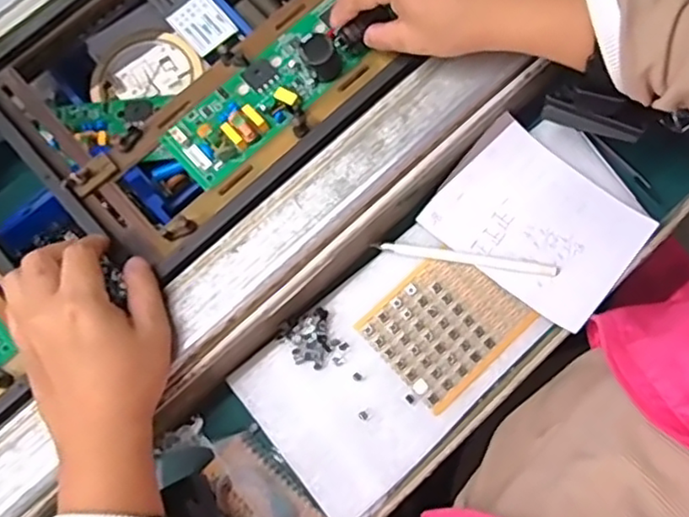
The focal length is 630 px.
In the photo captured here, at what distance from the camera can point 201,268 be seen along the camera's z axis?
0.43m

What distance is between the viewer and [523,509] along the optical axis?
1.015ft

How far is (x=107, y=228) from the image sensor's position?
1.524 feet

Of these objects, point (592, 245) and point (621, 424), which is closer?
point (621, 424)

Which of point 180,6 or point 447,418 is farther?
point 180,6

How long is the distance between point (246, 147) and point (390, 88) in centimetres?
10.8

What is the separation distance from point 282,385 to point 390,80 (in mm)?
228

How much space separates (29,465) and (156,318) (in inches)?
4.60

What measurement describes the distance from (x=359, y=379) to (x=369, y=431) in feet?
0.12

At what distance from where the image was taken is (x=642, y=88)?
36.1 centimetres

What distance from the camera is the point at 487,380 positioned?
436 millimetres

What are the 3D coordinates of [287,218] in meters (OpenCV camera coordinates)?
(-0.035, -0.027, 0.427)

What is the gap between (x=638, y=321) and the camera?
383mm

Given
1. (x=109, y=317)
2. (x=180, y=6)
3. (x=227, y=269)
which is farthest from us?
(x=180, y=6)

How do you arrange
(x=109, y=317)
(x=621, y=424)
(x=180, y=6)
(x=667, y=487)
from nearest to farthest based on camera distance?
(x=667, y=487) < (x=621, y=424) < (x=109, y=317) < (x=180, y=6)

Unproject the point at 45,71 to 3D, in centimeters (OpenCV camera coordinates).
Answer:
(-25.4, -16.4, 60.6)

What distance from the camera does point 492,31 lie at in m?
0.38

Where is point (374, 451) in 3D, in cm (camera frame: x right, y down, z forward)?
(2.2, 13.3, 43.8)

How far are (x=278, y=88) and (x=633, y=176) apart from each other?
269 millimetres

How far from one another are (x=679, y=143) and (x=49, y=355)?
1.408 feet

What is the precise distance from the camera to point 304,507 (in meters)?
0.45

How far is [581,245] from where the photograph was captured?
437mm
